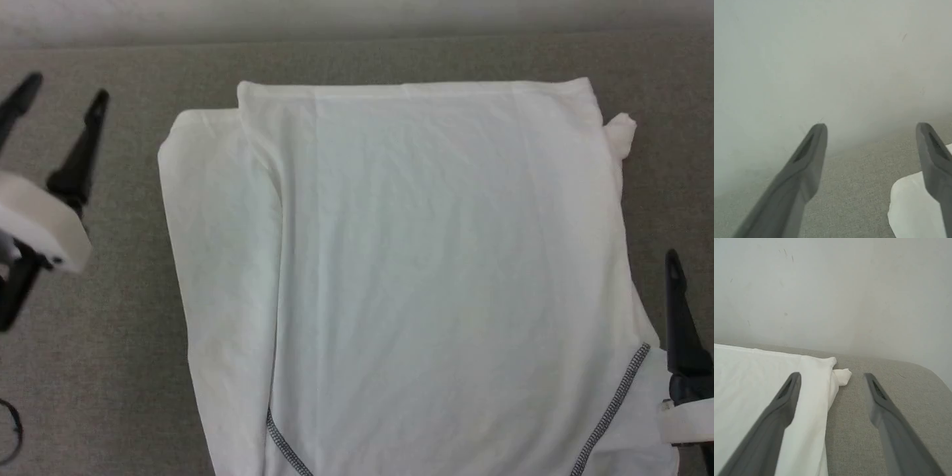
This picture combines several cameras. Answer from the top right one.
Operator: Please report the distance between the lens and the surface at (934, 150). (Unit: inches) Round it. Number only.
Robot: 3
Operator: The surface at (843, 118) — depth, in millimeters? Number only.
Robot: 488
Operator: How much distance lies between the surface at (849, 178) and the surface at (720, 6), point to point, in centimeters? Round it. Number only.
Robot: 31
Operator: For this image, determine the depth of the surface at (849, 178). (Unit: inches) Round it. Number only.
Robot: 14
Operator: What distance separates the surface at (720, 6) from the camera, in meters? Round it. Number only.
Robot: 0.34
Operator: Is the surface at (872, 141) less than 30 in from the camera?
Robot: Yes
